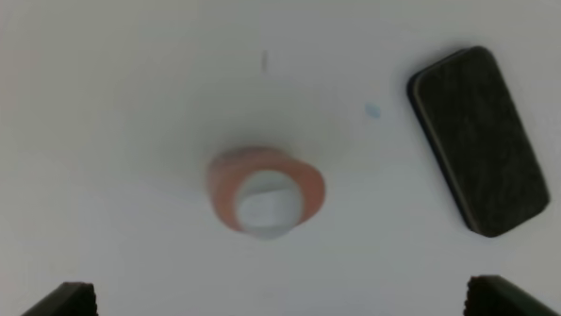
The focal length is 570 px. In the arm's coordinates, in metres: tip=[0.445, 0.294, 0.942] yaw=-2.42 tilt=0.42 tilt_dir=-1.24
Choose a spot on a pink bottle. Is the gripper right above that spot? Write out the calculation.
Pink bottle: at (264, 194)
Where the gripper would land: (208, 204)
Gap right in the picture ~ 0.015 m
Gap up in the picture ~ 0.014 m
Picture right, in the arm's axes = (cos(yaw), sin(yaw)) = (cos(-2.42), sin(-2.42)) = (-0.751, -0.661)
Picture up, in the arm's axes = (-sin(yaw), cos(yaw)) = (0.661, -0.751)
Move = gap right * picture right + gap up * picture up = 0.015 * (-0.751, -0.661) + 0.014 * (0.661, -0.751) = (-0.002, -0.020) m
Target = tip + move = (0.445, 0.294) + (-0.002, -0.020) = (0.443, 0.274) m
Distance to move = sqrt((-0.002)**2 + (-0.020)**2) = 0.02010 m
Lined up (within 0.02 m)? 0.02010 >= 0.02, so no
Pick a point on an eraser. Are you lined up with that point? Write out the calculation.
Eraser: at (481, 151)
Where the gripper would land: (208, 204)
Gap right in the picture ~ 0.165 m
Gap up in the picture ~ 0.028 m
Picture right, in the arm's axes = (cos(yaw), sin(yaw)) = (cos(-2.42), sin(-2.42)) = (-0.751, -0.661)
Picture up, in the arm's axes = (-sin(yaw), cos(yaw)) = (0.661, -0.751)
Move = gap right * picture right + gap up * picture up = 0.165 * (-0.751, -0.661) + 0.028 * (0.661, -0.751) = (-0.105, -0.130) m
Target = tip + move = (0.445, 0.294) + (-0.105, -0.130) = (0.340, 0.164) m
Distance to move = sqrt((-0.105)**2 + (-0.130)**2) = 0.167 m
Lined up (within 0.02 m)? 0.167 >= 0.02, so no
